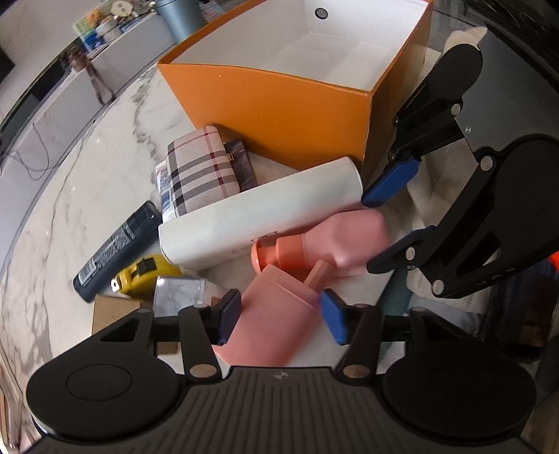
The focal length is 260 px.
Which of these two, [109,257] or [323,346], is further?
[109,257]

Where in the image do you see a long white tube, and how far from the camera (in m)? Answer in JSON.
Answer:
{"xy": [262, 213], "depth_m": 0.180}

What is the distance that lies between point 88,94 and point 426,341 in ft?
5.80

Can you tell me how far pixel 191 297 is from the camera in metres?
0.17

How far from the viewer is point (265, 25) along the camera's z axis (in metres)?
0.28

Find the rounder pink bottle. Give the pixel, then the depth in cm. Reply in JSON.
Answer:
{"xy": [273, 332], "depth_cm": 14.8}

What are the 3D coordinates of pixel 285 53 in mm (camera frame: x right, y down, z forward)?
(8, -279, 336)

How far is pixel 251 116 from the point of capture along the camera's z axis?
0.691 feet

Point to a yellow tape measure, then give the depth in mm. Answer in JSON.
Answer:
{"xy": [147, 276], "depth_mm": 182}

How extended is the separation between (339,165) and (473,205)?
0.11m

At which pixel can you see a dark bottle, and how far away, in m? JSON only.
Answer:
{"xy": [115, 248], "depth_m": 0.223}

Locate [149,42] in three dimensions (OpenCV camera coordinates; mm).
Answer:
(-842, -1230, 1182)

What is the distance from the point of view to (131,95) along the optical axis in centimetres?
39.5

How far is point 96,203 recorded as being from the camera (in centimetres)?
29.6

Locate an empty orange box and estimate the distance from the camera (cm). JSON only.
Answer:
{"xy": [280, 105], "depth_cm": 17.6}

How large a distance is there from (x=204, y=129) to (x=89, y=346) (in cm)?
22.9

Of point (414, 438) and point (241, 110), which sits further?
point (241, 110)

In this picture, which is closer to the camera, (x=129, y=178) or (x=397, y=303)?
(x=397, y=303)

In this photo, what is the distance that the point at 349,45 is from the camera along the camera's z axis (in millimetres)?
324

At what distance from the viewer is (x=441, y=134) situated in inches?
4.72

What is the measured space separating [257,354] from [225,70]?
7.75 inches

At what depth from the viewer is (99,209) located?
29.1 cm

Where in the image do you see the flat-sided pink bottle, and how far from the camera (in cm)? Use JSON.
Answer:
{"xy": [353, 238], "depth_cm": 17.5}
